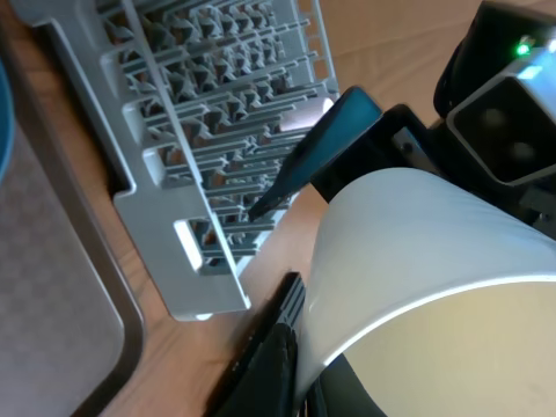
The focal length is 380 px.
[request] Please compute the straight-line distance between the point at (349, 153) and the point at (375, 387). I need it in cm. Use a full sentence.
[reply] The point at (375, 387) lies at a distance from the point at (349, 153) of about 12.0 cm.
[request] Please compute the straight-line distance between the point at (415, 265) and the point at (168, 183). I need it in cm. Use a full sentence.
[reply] The point at (168, 183) lies at a distance from the point at (415, 265) of about 29.3 cm.
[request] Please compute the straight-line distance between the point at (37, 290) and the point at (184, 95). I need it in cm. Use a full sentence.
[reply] The point at (184, 95) lies at a distance from the point at (37, 290) of about 25.4 cm.
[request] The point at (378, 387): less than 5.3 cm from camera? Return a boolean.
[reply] false
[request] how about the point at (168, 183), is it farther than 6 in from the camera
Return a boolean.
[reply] true
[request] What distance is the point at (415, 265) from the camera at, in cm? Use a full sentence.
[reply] The point at (415, 265) sits 7.4 cm from the camera.
